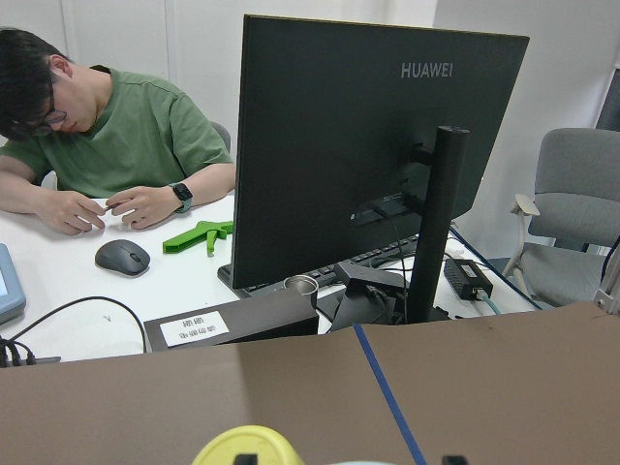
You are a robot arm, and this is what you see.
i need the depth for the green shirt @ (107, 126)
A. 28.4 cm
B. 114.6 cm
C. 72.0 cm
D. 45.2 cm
B
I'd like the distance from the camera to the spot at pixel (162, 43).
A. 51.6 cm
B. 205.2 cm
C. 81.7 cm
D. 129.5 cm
B
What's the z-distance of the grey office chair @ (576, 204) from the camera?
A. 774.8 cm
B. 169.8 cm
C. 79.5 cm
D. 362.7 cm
B
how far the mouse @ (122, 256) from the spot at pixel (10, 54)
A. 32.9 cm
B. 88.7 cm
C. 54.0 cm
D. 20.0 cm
C
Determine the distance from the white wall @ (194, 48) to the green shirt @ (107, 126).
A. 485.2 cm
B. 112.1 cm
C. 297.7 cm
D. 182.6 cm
B
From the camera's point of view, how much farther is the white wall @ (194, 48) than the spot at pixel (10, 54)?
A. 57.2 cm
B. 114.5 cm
B
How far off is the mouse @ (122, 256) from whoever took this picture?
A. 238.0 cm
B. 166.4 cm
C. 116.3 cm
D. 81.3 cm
D
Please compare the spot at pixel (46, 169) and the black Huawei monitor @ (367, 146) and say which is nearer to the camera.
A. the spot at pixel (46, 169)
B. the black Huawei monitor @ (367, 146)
B
